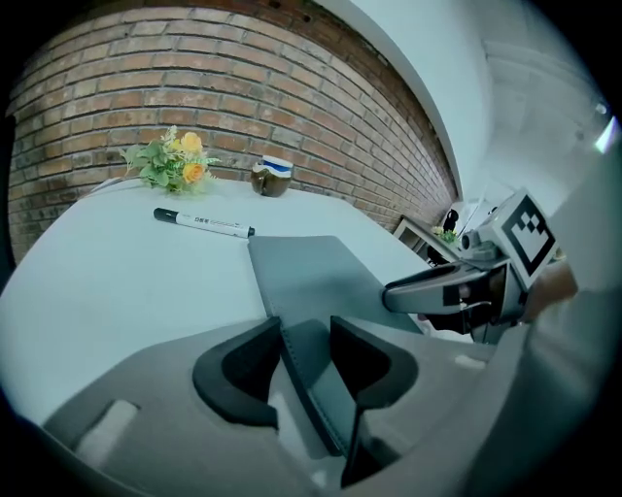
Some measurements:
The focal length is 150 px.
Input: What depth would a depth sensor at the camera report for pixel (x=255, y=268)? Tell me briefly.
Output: Approximately 14.8 cm.
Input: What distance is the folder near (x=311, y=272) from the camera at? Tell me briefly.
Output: About 15.9 cm from the camera.
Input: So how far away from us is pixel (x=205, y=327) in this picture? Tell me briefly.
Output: The camera is 8.7 cm from pixel (x=205, y=327).
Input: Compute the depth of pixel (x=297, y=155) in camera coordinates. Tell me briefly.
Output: 51.0 cm from the camera.
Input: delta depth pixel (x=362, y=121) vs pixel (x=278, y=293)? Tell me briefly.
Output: Roughly 38.0 cm.
